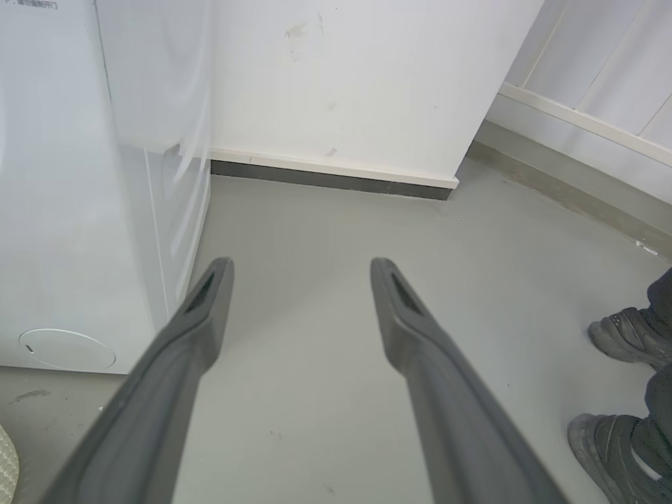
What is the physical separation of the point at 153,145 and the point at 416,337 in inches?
12.99

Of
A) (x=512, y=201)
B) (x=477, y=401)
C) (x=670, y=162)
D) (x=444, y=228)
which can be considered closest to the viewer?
(x=477, y=401)

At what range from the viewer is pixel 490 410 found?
6.8 centimetres

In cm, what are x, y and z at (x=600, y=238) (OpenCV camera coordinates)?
(81.0, -4.2, 113.7)

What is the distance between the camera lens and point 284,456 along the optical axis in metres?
0.460

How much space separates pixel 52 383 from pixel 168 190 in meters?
0.331

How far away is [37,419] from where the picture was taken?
0.404 m

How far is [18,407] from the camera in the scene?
0.407 m

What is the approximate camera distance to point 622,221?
1.221 metres

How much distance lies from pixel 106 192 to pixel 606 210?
1.466 metres

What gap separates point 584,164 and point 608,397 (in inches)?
43.14

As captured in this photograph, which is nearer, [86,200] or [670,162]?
[86,200]

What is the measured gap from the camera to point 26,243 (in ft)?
0.901

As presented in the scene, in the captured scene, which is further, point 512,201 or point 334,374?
point 512,201

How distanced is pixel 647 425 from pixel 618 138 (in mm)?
1229

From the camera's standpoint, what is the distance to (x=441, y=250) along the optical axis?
89.2 centimetres

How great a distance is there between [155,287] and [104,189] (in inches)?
5.96

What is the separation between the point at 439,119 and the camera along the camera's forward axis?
2.976 ft

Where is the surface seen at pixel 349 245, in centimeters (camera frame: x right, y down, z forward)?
(3.1, -1.6, 82.2)

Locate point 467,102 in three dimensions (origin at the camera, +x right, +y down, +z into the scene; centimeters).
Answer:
(32.4, -37.2, 88.9)

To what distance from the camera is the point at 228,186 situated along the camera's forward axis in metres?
0.889

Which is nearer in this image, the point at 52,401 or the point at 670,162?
the point at 52,401

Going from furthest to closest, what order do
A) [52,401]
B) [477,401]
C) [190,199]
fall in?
[190,199]
[52,401]
[477,401]
